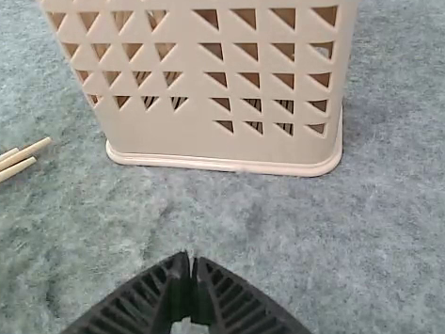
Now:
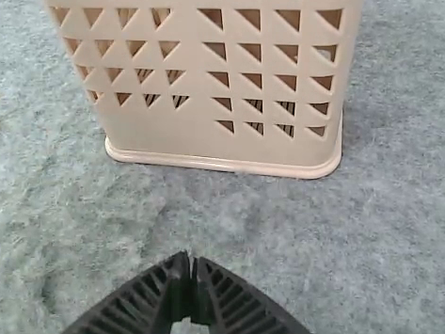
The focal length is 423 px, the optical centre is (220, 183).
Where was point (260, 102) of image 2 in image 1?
[258, 101]
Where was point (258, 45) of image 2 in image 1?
[254, 44]
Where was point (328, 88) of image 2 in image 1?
[326, 86]
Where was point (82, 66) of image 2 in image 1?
[80, 70]
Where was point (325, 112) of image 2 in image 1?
[323, 109]
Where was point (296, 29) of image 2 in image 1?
[292, 27]
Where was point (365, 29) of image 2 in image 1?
[363, 25]
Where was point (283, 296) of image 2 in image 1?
[287, 295]
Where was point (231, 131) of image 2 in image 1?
[231, 131]
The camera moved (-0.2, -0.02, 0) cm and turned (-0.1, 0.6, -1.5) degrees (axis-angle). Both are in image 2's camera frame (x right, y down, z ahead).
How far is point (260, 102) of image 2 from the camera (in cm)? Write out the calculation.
Match in image 1: (258, 101)
Lens distortion: small
Corrected for the turn = (258, 101) rotated by (0.1, -0.6, 1.5) degrees = (256, 101)
Parallax in x = 256 - 260 = -4 px, too small to triangulate
Depth ≈ 20.3 cm
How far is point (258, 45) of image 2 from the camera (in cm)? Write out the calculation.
Match in image 1: (254, 44)
Lens distortion: small
Corrected for the turn = (254, 44) rotated by (0.1, -0.6, 1.5) degrees = (253, 44)
Parallax in x = 253 - 258 = -5 px, too small to triangulate
Depth ≈ 17.9 cm
